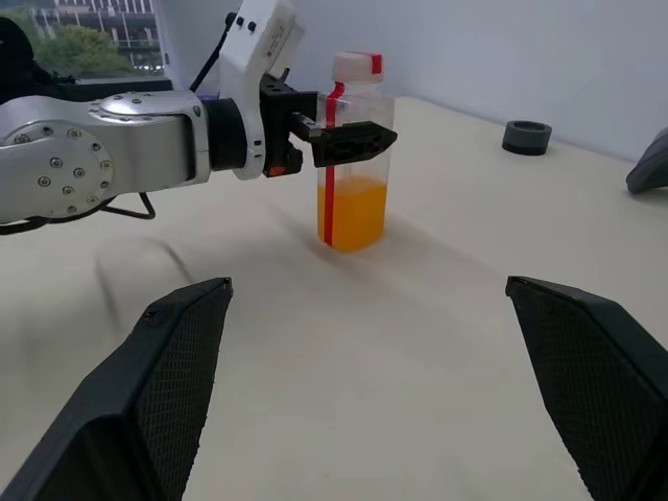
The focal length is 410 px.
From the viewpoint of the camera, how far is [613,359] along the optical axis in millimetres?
66

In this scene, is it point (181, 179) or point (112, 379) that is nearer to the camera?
point (112, 379)

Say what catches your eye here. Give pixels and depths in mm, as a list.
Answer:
- orange drink (353, 215): 358 mm

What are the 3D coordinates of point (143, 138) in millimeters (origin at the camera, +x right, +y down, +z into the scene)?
(-113, -73, 250)

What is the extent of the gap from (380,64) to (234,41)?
0.346 ft

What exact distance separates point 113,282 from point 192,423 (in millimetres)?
280

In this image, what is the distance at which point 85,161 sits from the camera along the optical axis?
0.764 feet

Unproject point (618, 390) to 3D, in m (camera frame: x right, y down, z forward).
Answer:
(0.047, 0.022, 0.065)

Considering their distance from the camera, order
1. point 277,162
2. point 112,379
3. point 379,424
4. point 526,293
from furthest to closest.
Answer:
point 277,162
point 379,424
point 526,293
point 112,379

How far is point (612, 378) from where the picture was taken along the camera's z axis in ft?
0.217

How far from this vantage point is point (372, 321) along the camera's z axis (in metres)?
0.290

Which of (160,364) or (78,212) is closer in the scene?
(160,364)

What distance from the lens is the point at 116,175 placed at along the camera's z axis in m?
0.251

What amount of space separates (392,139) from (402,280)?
112 millimetres

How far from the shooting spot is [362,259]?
35.6 cm

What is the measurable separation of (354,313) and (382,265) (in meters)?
0.069

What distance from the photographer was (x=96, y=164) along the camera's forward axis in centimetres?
23.8

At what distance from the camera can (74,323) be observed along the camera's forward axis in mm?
278
